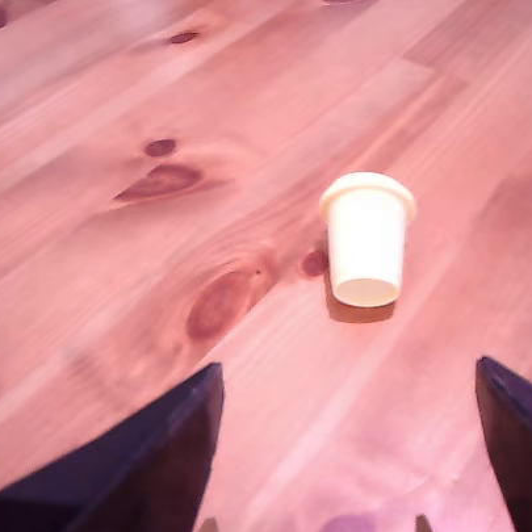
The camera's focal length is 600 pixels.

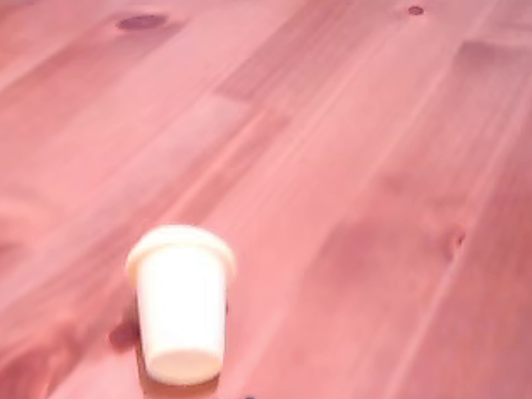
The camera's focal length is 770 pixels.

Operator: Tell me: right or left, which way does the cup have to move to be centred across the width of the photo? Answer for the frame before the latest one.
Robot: Left.
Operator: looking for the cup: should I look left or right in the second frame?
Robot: Left.
